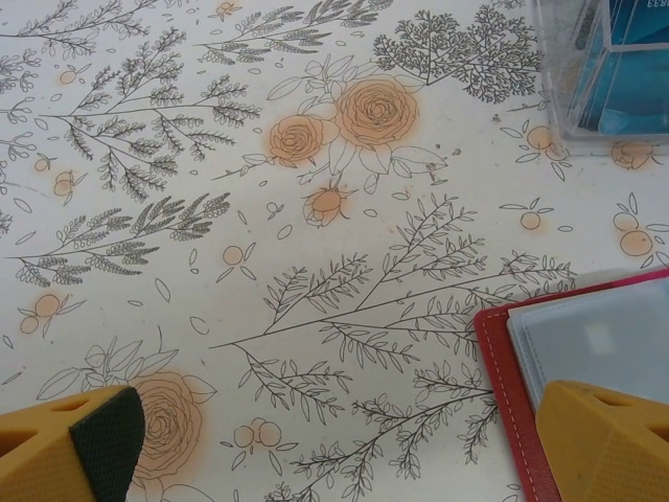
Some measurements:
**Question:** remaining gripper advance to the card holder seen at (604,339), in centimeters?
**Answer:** 5.6

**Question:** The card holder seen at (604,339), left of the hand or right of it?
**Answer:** right

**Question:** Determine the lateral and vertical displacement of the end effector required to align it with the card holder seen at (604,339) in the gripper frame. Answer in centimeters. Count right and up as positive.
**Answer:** [10.1, -2.4]

